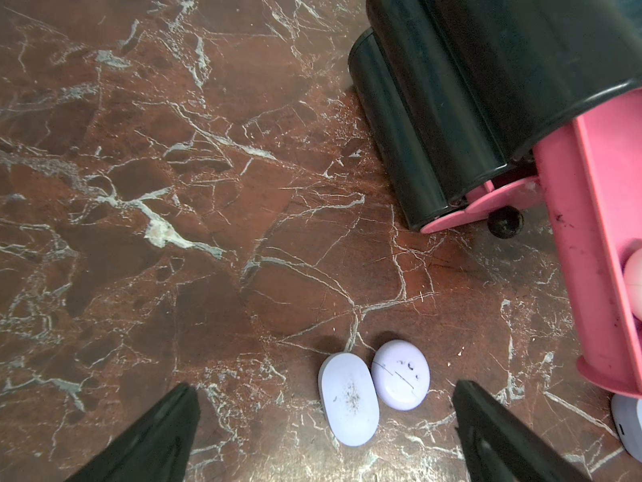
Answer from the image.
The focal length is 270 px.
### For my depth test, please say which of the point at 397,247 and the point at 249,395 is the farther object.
the point at 397,247

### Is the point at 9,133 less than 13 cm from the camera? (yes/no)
no

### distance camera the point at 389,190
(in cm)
29.1 cm

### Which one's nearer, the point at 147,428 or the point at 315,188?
the point at 147,428

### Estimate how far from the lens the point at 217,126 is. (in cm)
27.3 cm

